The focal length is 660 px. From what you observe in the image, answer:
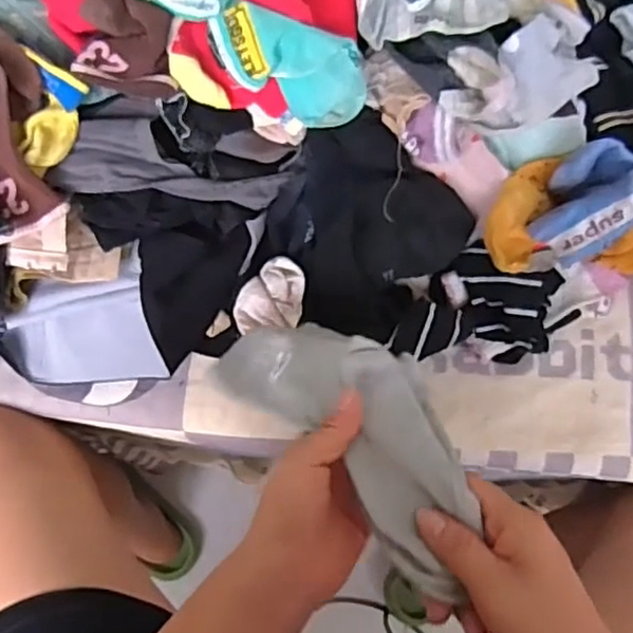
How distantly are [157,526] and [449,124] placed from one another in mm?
649

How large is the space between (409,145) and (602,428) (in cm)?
29.3

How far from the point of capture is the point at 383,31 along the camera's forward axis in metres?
0.494

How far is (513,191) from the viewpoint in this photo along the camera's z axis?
52.0 cm

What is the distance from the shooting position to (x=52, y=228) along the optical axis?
19.85 inches

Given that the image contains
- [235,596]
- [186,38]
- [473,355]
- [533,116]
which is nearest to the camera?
[235,596]

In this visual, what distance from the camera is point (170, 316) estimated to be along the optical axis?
0.524m

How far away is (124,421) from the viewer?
578 millimetres

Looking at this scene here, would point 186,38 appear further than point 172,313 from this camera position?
No

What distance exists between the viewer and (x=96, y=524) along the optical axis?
539mm

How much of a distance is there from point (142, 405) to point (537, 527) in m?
0.353

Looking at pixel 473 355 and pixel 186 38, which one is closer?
pixel 186 38

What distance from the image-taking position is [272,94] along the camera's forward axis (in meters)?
0.478

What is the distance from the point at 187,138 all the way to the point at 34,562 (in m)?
0.339

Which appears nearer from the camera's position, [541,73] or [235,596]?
[235,596]

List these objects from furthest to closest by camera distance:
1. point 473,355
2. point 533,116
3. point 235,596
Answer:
point 473,355, point 533,116, point 235,596

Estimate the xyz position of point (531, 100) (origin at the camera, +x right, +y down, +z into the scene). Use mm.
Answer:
(168, -169, 519)

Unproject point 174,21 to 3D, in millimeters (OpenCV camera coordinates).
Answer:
(-100, -207, 461)

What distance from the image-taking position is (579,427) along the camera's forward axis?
0.571 metres

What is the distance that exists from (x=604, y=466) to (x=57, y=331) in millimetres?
481

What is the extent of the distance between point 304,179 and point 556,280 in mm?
222

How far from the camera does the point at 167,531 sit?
888 millimetres

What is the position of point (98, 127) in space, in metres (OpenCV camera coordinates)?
(-0.158, -0.137, 0.476)
